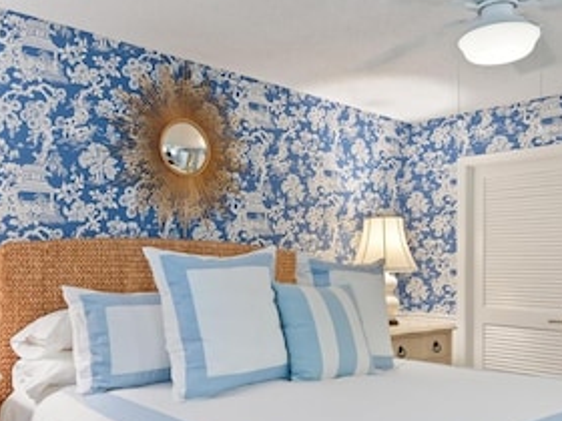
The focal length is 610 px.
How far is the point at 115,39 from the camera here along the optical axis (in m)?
3.02

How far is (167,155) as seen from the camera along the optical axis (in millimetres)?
3121

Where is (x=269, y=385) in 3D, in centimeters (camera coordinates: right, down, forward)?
(-4, 63, 215)

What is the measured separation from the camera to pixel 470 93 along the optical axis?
12.6ft

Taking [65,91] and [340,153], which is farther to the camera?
[340,153]

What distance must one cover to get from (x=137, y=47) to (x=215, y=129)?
57 centimetres

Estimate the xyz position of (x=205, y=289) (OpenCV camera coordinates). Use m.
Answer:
(-0.27, 0.29, 2.21)

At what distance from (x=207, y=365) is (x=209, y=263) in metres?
0.44

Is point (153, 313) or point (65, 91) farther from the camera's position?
point (65, 91)

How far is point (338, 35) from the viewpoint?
9.63ft

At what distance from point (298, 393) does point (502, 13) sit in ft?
4.62

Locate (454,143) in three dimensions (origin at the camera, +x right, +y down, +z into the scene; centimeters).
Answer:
(122, -46, 436)

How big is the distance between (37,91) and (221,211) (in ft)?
3.63

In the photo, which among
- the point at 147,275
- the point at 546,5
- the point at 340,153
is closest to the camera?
the point at 546,5

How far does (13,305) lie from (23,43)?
3.77 ft

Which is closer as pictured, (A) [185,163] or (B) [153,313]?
(B) [153,313]

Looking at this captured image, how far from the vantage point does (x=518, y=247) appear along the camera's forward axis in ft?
13.2

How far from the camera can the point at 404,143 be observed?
15.3ft

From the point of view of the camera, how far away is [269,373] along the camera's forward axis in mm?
2197

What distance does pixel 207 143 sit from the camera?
329 cm

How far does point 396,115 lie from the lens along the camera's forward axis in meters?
4.45

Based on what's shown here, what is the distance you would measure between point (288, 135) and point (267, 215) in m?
0.52

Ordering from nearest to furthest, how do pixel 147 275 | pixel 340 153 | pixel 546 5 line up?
pixel 546 5, pixel 147 275, pixel 340 153
